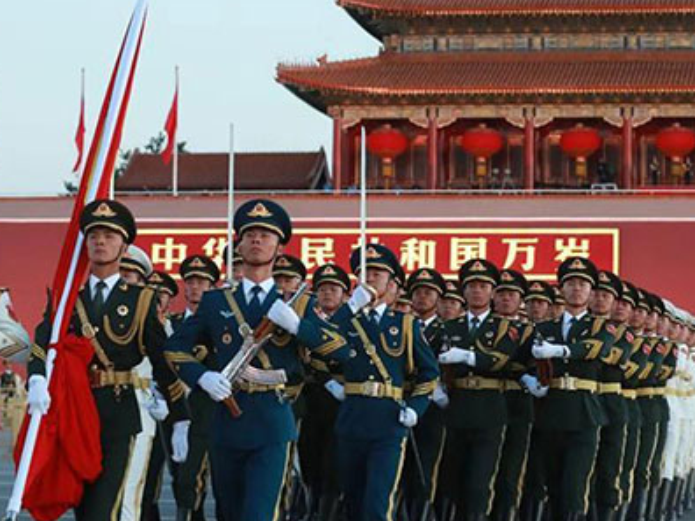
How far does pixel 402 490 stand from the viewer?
13102 millimetres

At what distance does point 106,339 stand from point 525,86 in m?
34.7

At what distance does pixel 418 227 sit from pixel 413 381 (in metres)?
31.2

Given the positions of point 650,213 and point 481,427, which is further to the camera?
point 650,213

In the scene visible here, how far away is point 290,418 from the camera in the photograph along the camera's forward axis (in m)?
8.64

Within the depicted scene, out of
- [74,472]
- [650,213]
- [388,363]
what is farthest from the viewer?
[650,213]

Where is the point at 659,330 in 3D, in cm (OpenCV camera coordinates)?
(199, 45, 1410)

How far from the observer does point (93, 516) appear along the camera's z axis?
332 inches

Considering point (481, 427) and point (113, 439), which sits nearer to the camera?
point (113, 439)

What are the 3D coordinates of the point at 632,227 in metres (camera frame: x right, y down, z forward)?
(5.32, -0.62, 41.10)

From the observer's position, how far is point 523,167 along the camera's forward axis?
44187mm

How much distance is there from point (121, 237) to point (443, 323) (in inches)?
135

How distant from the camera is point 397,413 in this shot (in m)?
10.0

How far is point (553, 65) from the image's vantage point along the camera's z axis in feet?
145

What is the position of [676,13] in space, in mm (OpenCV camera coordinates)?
(6601, -4966, 44222)

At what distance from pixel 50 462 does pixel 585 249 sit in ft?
109

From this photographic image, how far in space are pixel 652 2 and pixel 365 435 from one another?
35.4 meters

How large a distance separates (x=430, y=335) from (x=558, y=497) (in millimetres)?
1144

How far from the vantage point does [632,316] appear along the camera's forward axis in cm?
1296

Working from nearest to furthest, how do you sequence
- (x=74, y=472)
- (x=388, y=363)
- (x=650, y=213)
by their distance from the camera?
1. (x=74, y=472)
2. (x=388, y=363)
3. (x=650, y=213)

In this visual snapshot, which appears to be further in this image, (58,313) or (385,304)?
(385,304)

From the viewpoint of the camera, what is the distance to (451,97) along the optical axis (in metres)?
43.2

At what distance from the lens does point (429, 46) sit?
150ft
